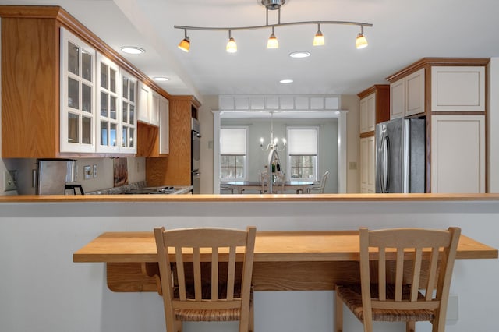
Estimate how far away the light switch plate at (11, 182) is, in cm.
223.4
